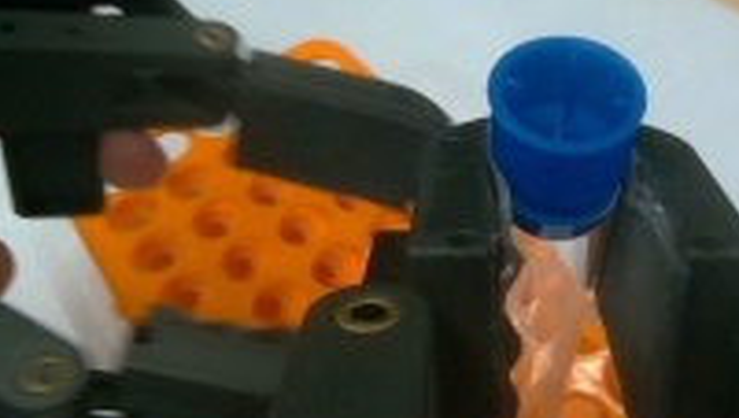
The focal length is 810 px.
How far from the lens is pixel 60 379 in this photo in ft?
0.344

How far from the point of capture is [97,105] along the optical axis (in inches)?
5.80

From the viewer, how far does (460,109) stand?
378 millimetres

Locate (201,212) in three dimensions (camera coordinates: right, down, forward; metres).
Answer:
(-0.058, 0.001, 0.293)

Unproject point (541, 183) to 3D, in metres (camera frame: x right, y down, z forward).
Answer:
(0.015, -0.002, 0.070)

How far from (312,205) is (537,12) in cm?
19.8

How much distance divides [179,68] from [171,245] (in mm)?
149

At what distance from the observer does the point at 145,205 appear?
0.990ft

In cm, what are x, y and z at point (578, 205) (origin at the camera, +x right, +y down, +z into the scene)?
(1.9, 0.0, 7.3)

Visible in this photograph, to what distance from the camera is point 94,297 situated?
33.8cm

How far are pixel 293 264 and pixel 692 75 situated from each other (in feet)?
0.722

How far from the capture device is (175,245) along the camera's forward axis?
11.20 inches

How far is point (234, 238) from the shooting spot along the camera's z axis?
282mm

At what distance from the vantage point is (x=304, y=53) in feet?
1.118

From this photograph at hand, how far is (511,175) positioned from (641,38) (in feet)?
1.157

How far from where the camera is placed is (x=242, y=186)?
0.974 ft

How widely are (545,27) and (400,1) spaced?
83 millimetres
